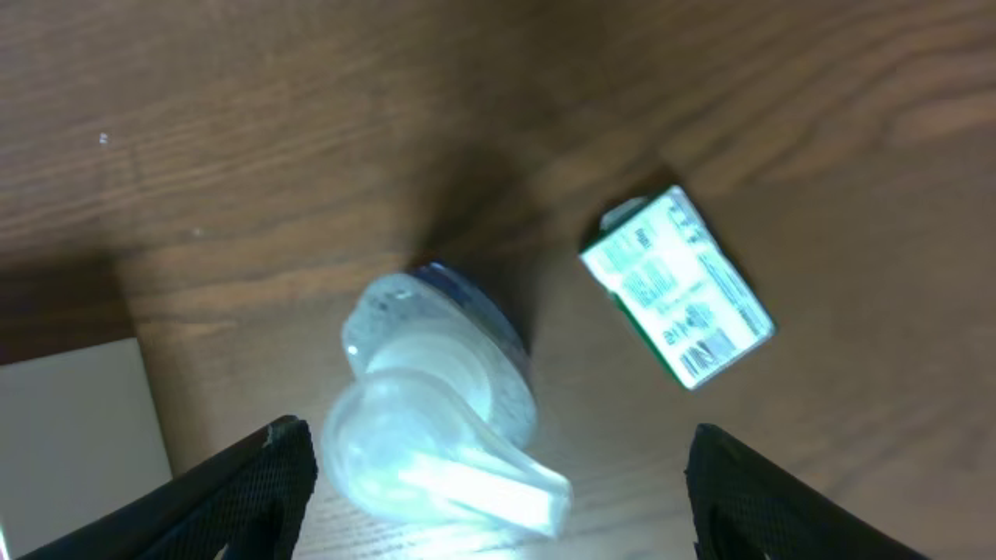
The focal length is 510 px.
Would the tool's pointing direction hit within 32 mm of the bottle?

yes

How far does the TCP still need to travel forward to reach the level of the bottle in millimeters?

16 mm

